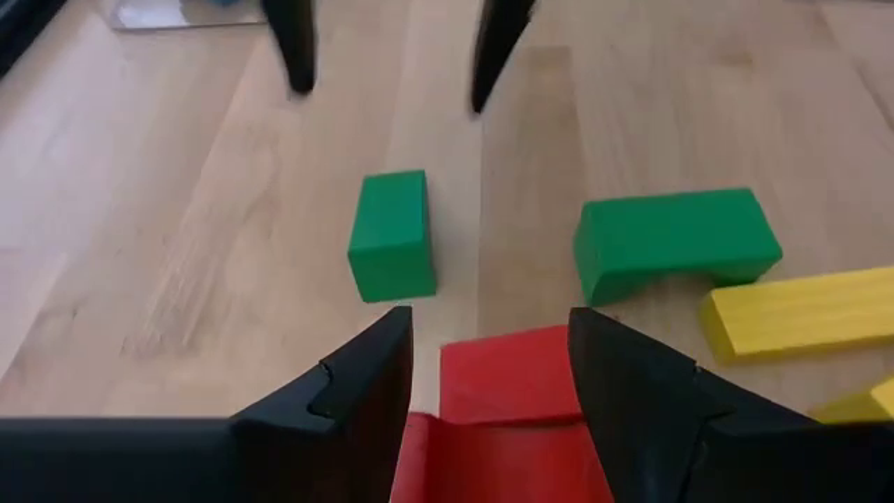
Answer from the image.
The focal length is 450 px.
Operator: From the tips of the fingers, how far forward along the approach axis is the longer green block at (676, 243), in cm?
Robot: About 4.9 cm along the axis.
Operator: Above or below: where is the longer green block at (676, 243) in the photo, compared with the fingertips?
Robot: In the photo, the longer green block at (676, 243) is above the fingertips.
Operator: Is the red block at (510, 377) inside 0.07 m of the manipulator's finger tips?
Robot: yes
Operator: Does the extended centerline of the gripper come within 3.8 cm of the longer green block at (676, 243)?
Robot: no
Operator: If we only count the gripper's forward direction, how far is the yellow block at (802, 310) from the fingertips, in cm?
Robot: About 4.1 cm, forward only.
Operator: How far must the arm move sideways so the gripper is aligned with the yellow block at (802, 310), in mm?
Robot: 109 mm to the right, roughly.
